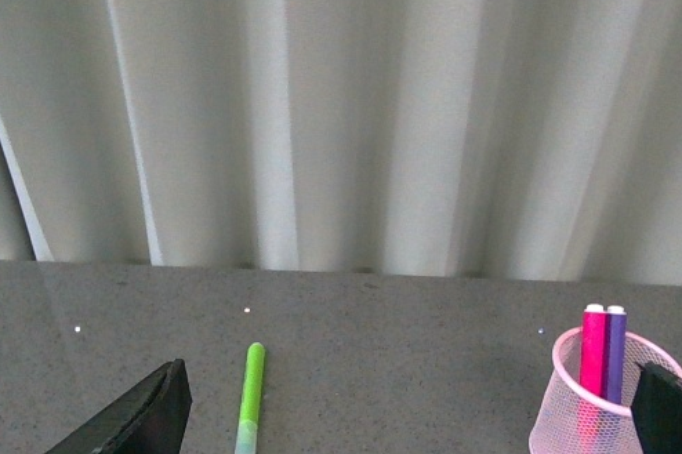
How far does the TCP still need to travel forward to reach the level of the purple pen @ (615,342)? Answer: 0.227 metres
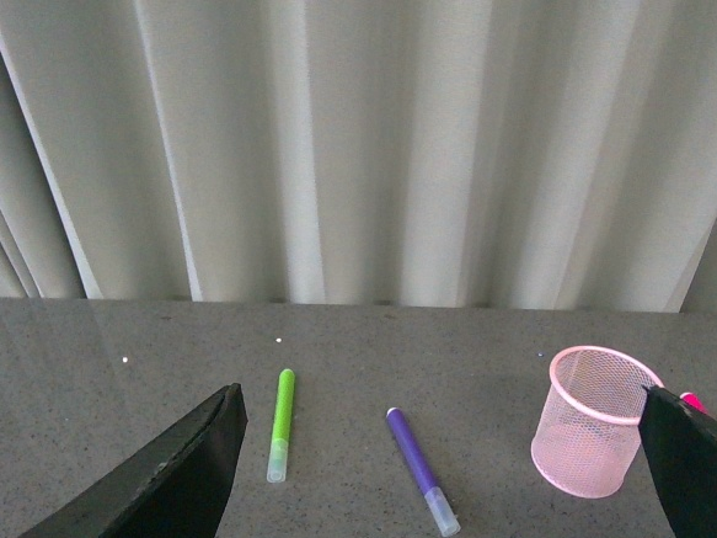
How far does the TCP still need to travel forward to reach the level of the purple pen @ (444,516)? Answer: 0.171 metres
